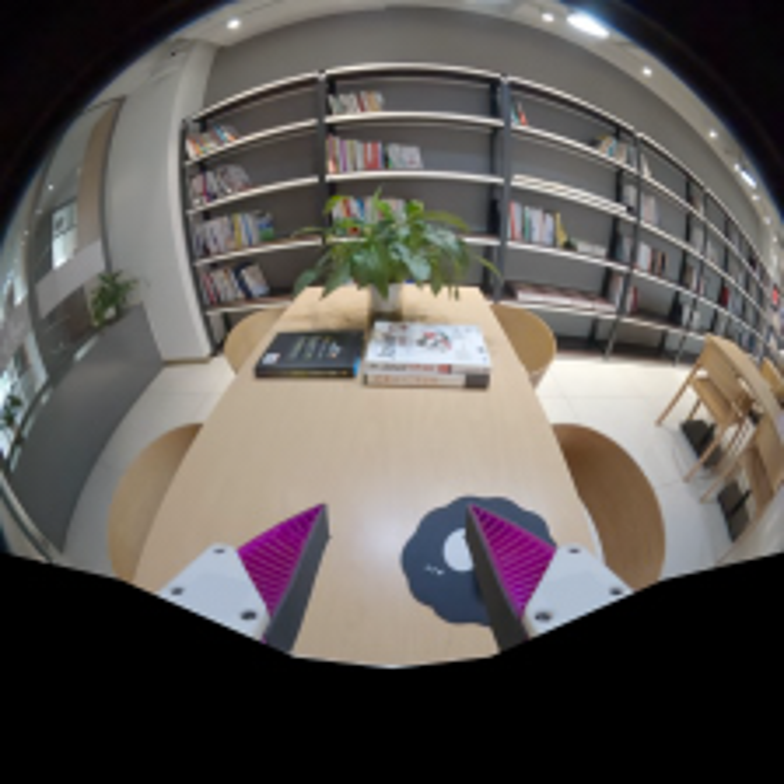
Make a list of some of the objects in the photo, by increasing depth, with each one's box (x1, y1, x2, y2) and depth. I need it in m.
dark blue scalloped mat: [402, 497, 556, 626], 0.314 m
white round object: [444, 528, 472, 570], 0.357 m
wooden chair: [553, 424, 665, 592], 0.480 m
white book: [364, 371, 490, 388], 0.644 m
white book: [364, 322, 490, 374], 0.686 m
black book: [256, 329, 364, 378], 0.711 m
green potted plant: [294, 189, 497, 318], 0.725 m
wooden chair: [224, 308, 284, 371], 0.948 m
wooden chair: [490, 304, 556, 385], 0.987 m

